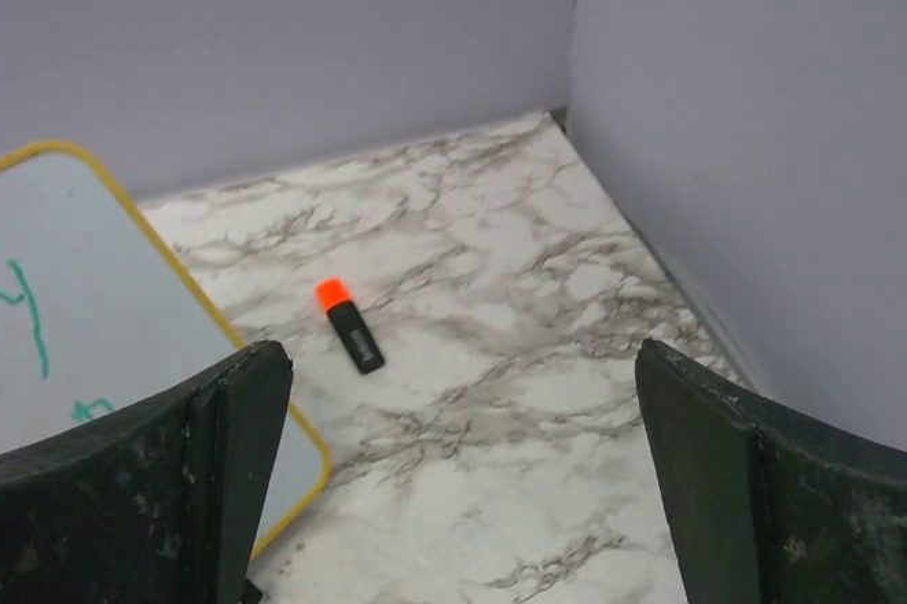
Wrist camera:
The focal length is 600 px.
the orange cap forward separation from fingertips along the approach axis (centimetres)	26.6
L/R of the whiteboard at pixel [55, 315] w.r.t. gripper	left
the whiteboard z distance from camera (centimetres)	33.0
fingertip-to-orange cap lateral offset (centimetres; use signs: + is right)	-13.6
